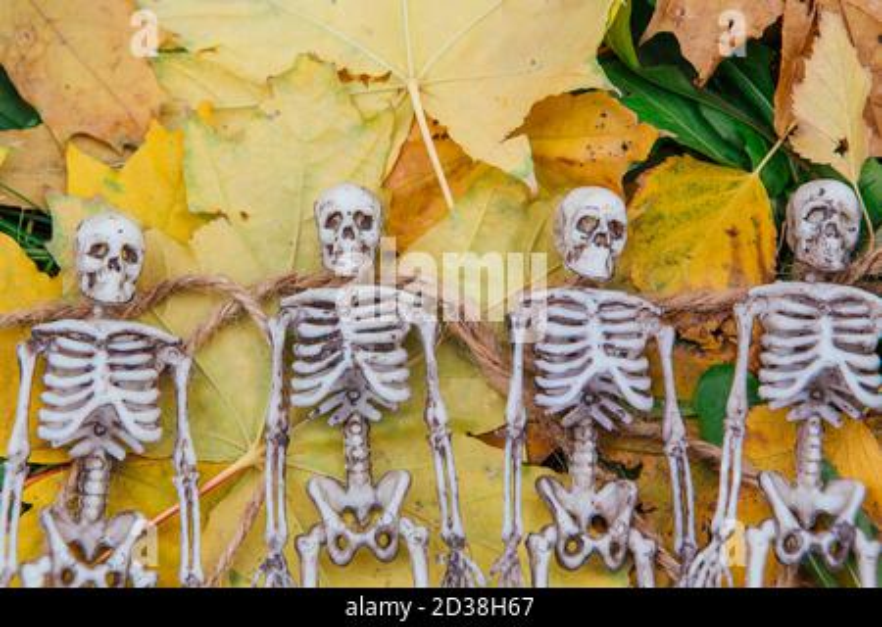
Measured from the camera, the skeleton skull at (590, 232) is 486 mm away.
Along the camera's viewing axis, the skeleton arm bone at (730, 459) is 483 mm out.
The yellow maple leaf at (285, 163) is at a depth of 502 mm.
